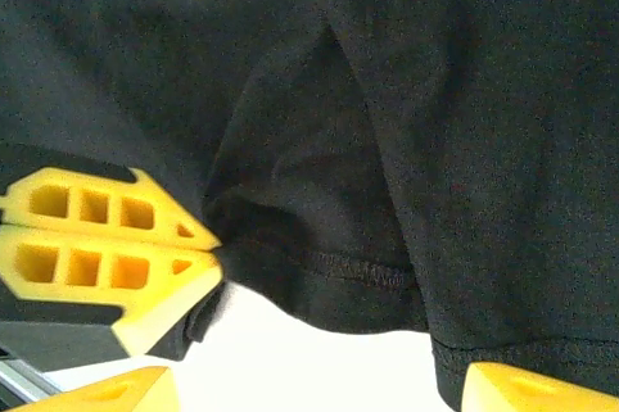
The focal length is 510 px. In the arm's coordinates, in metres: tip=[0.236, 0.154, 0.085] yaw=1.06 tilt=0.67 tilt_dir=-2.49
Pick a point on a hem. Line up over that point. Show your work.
Hem: at (356, 270)
Where the gripper would land: (450, 283)
Gap right in the image ≈ -0.031 m
Gap up in the image ≈ -0.002 m
Image right, in the arm's axes = (cos(yaw), sin(yaw)) = (cos(1.06), sin(1.06)) = (0.489, 0.872)
Image up, in the arm's axes = (-sin(yaw), cos(yaw)) = (-0.872, 0.489)
Move = gap right × image right + gap up × image up = -0.031 × (0.489, 0.872) + (-0.002) × (-0.872, 0.489) = (-0.013, -0.028) m
Target = tip + move = (0.236, 0.154) + (-0.013, -0.028) = (0.223, 0.126) m
Length of the move = √((-0.013)² + (-0.028)²) = 0.031 m
Already lined up (within 0.02 m)? 0.031 ≥ 0.02, so no
